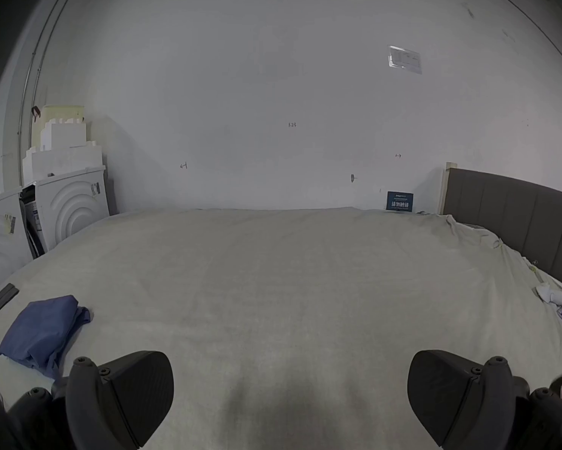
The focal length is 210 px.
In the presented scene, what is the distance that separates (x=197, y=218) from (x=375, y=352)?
90.2 cm

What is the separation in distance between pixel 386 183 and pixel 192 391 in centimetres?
125.3

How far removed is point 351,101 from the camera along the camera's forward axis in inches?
40.05

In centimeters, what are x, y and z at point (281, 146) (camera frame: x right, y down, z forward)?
(0.1, -42.6, 111.9)

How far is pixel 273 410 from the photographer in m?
0.180

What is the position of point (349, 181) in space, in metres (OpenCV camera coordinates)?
(0.377, -0.246, 1.142)

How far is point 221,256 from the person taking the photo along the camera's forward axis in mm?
548

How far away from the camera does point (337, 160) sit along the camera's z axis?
111.7 centimetres

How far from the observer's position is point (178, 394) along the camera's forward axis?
186 millimetres

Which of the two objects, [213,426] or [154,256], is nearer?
[213,426]

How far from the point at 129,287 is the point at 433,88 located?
66.42 inches

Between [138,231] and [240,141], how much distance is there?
70.1cm

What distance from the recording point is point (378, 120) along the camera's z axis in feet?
3.383

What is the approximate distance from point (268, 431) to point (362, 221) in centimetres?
85.2

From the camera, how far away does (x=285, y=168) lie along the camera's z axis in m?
1.150

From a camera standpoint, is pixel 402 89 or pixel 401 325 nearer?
pixel 401 325

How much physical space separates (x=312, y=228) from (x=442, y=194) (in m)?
0.918

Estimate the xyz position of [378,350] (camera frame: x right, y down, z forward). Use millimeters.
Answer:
(144, 184, 258)

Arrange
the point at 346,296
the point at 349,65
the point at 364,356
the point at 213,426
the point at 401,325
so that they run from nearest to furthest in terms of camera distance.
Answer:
the point at 213,426 → the point at 364,356 → the point at 401,325 → the point at 346,296 → the point at 349,65

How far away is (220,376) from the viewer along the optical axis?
22.1cm

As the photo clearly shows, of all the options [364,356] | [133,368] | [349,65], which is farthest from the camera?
[349,65]

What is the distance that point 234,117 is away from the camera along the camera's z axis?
3.565ft
